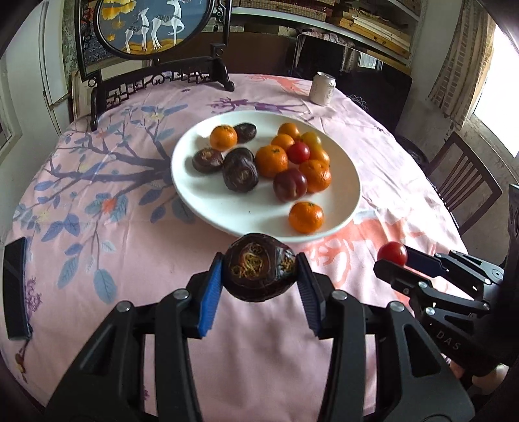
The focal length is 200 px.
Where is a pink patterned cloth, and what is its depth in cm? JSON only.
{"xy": [97, 243], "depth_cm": 17.3}
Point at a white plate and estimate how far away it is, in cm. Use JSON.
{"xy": [207, 201], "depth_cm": 22.3}
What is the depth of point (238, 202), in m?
0.23
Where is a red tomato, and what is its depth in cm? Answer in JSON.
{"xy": [298, 152], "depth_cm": 25.2}
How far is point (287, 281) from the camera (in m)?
0.10
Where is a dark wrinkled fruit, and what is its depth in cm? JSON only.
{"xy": [259, 267], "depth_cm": 10.4}
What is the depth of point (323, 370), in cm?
13.0
